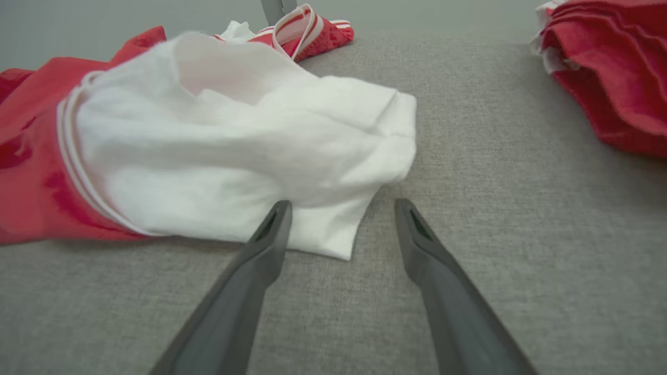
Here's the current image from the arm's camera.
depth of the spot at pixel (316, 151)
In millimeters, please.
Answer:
Somewhere near 92 millimeters.
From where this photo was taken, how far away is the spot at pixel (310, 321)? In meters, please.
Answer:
The spot at pixel (310, 321) sits about 0.088 meters away.
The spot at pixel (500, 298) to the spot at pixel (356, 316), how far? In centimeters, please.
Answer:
They're about 4.9 centimeters apart.
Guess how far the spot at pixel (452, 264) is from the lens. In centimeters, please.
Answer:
Estimated at 7.4 centimeters.
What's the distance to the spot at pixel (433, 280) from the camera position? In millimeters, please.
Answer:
Around 72 millimeters.
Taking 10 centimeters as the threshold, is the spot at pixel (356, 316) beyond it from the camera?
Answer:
No.
